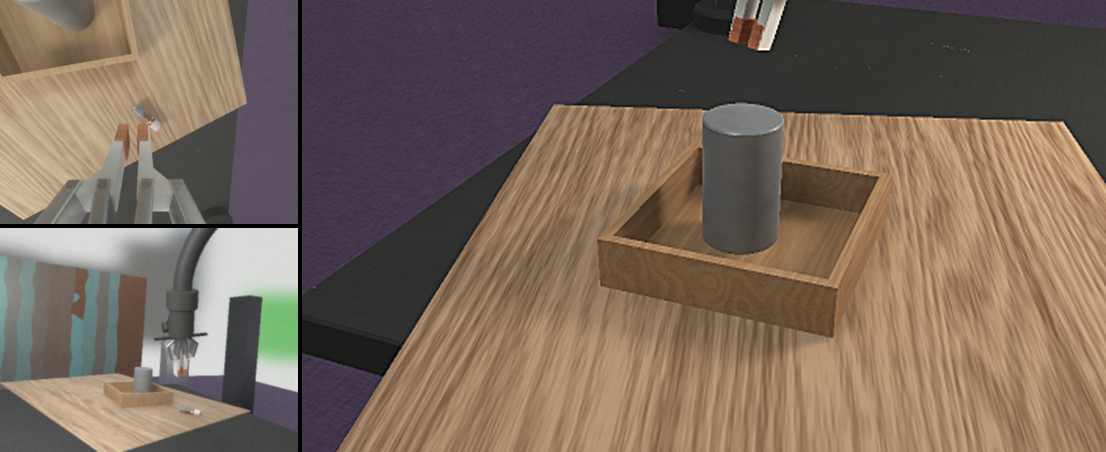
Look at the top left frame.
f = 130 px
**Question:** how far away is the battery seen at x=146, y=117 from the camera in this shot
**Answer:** Roughly 19.1 cm

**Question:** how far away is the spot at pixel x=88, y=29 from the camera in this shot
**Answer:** Roughly 15.3 cm

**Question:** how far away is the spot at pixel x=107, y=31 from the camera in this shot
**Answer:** Roughly 15.7 cm

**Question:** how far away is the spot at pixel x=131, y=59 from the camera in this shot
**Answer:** Roughly 14.4 cm

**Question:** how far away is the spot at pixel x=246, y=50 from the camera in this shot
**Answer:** Roughly 105.6 cm

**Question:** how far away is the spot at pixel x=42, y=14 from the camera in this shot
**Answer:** Roughly 9.9 cm

